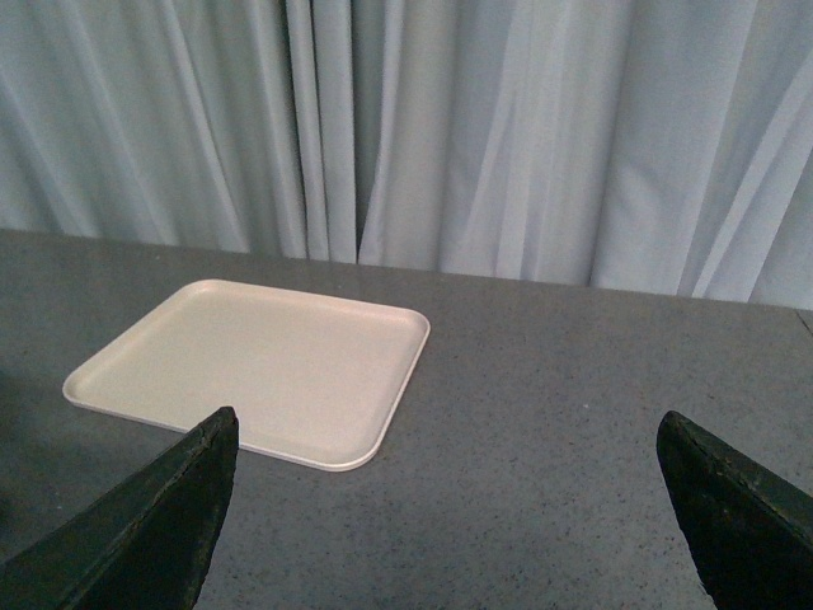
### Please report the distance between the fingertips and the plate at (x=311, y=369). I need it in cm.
~40.9 centimeters

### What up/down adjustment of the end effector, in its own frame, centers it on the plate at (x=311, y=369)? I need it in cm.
22.8 centimeters down

